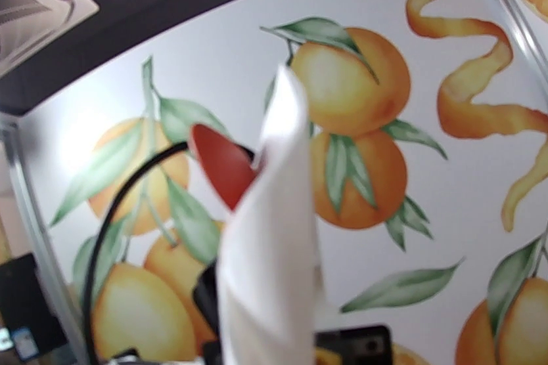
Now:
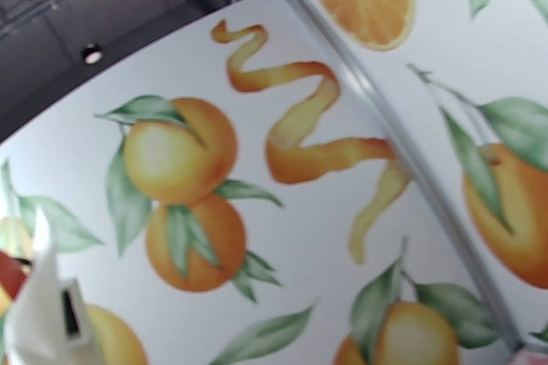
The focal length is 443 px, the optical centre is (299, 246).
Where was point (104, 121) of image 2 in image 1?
[270, 35]
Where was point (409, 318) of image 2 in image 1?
[539, 296]
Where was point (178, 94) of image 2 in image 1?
[353, 23]
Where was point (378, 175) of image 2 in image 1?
[538, 148]
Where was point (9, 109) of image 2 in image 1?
[119, 20]
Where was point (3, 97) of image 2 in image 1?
[116, 6]
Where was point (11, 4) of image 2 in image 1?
out of view
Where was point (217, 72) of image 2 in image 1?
[396, 11]
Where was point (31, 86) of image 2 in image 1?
out of view
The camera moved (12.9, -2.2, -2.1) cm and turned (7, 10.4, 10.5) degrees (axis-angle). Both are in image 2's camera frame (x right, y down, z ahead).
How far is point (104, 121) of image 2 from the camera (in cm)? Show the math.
Match in image 1: (270, 35)
Lens distortion: too large to triangulate
Depth by eye ≈ 75.5 cm
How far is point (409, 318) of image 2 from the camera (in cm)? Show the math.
Match in image 1: (539, 296)
Lens distortion: too large to triangulate
Depth by eye ≈ 83.5 cm
